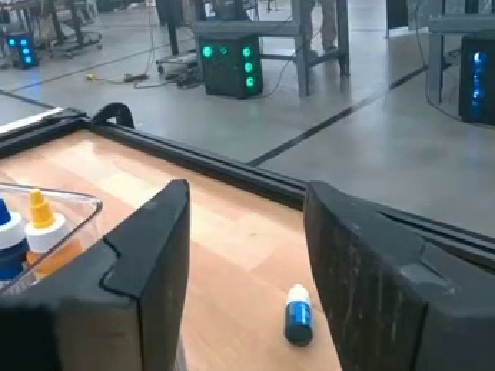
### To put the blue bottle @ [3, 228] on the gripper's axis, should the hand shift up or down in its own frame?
down

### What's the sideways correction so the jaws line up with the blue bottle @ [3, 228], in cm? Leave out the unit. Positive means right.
-14.5

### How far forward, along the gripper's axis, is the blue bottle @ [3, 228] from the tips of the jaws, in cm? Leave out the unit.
17.3

